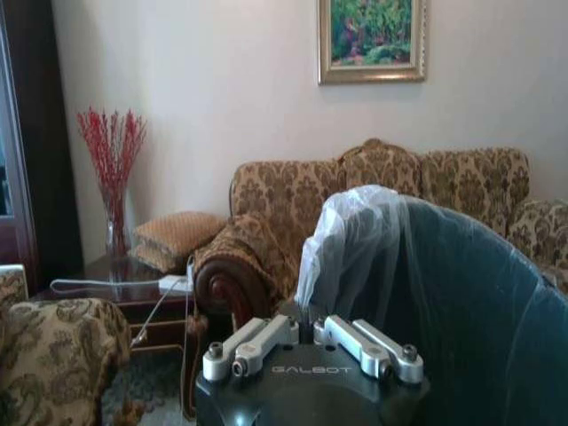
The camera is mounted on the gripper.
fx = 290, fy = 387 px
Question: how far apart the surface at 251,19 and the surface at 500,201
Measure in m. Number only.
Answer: 2.01

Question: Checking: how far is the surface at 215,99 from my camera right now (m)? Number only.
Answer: 2.13

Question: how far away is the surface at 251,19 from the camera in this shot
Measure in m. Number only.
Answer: 2.10

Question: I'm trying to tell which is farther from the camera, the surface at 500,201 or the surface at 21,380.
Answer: surface at 500,201

